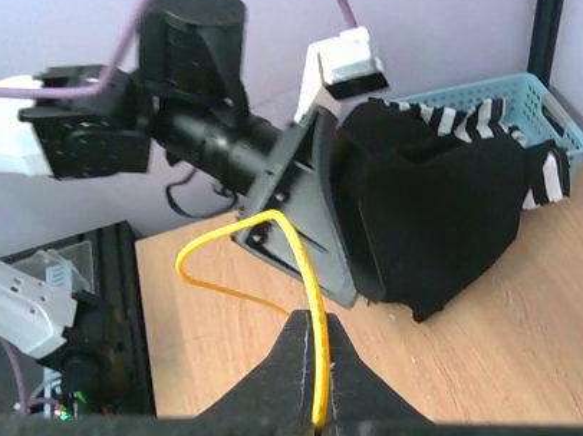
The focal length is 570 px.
- hey which is further back, the spot at pixel (115,210) or the spot at pixel (476,297)
- the spot at pixel (115,210)
- What is the depth value of the spot at pixel (280,48)?
- 82.3 cm
- Identify the one closer to the camera: the spot at pixel (576,403) or the spot at pixel (224,76).
- the spot at pixel (224,76)
